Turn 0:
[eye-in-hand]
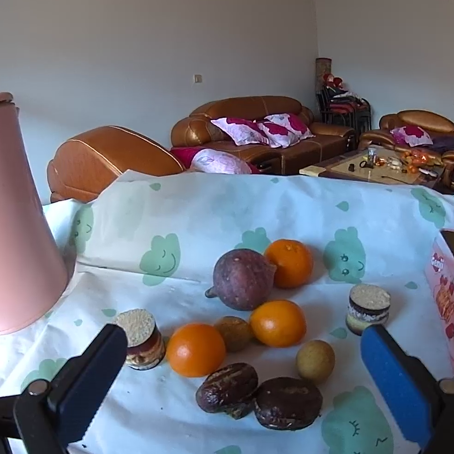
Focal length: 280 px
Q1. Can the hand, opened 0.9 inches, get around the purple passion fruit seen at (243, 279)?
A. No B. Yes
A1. A.

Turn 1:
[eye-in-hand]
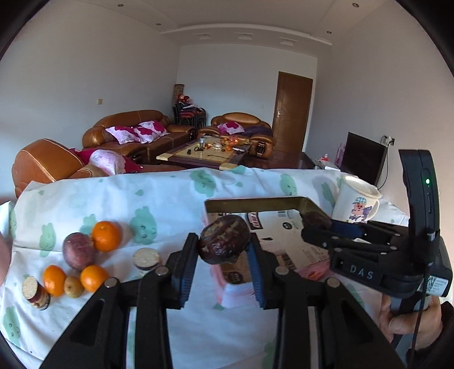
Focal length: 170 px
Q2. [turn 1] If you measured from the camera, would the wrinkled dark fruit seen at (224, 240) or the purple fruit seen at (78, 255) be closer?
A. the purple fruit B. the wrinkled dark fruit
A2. B.

